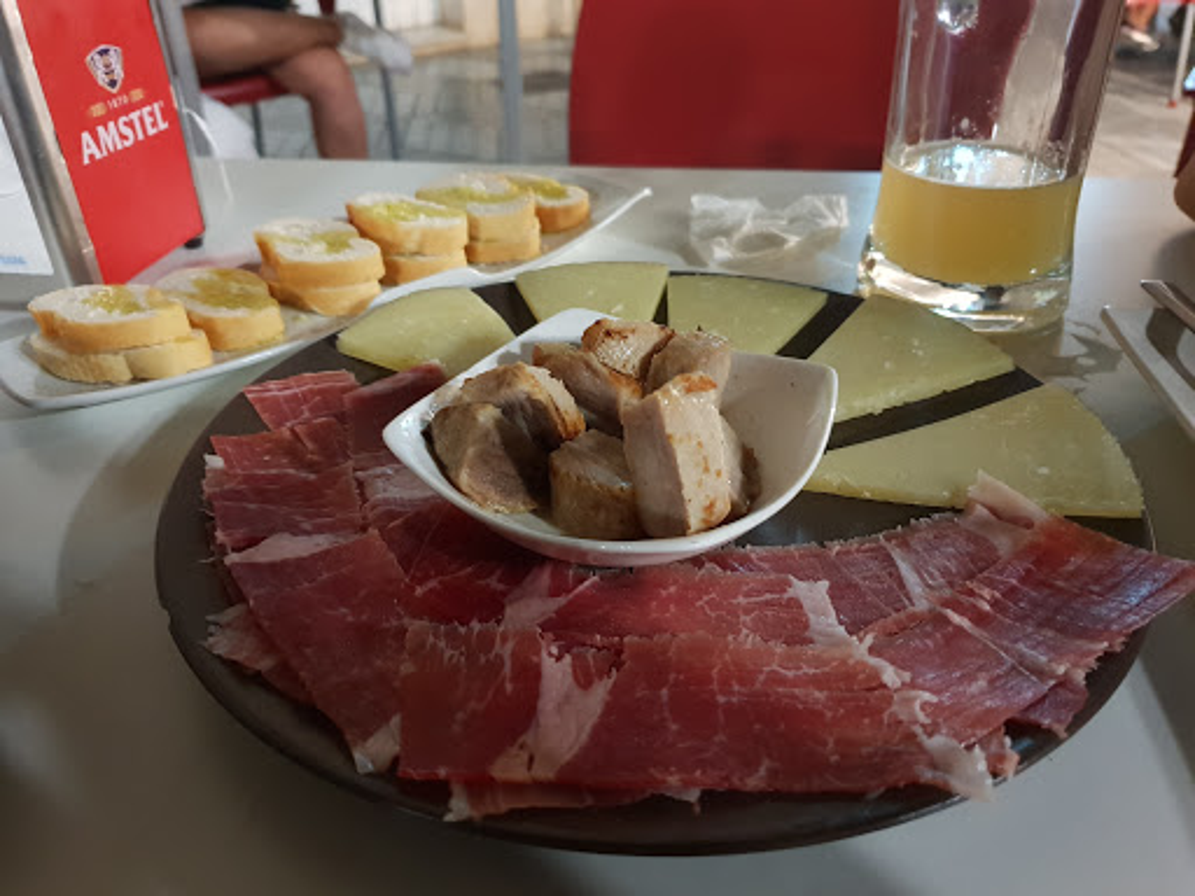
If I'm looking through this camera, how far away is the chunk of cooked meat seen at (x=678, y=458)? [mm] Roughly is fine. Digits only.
412
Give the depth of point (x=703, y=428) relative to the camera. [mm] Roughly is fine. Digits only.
423
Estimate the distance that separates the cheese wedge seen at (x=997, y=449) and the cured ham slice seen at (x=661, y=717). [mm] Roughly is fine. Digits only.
187
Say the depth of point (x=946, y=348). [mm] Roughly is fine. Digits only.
548
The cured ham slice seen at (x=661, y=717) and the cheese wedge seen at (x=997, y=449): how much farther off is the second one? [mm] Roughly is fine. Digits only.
118
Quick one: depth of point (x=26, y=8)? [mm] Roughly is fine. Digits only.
557
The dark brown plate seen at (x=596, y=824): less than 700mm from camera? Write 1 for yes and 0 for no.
1
